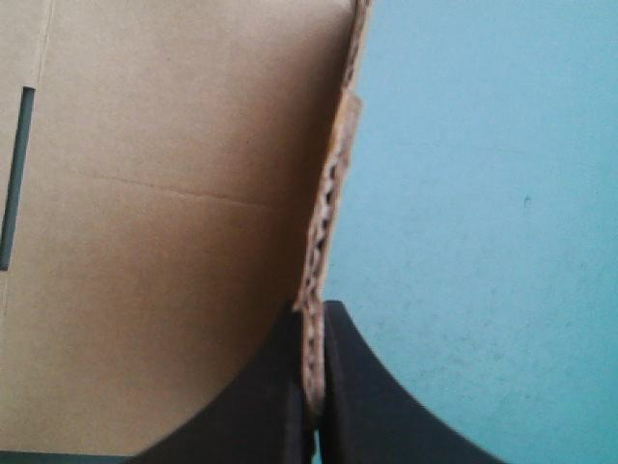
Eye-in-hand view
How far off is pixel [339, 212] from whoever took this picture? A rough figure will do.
The estimated depth of pixel [339, 212] from the camera is 18 centimetres.
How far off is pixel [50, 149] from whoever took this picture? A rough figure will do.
The estimated depth of pixel [50, 149] from the camera is 16 centimetres.
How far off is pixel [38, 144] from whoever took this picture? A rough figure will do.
The estimated depth of pixel [38, 144] from the camera is 15 centimetres.
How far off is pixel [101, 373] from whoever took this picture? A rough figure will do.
The estimated depth of pixel [101, 373] from the camera is 16 centimetres.
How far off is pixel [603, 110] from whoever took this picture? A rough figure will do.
The estimated depth of pixel [603, 110] from the camera is 21 centimetres.
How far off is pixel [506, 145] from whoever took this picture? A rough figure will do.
The estimated depth of pixel [506, 145] from the camera is 20 centimetres.
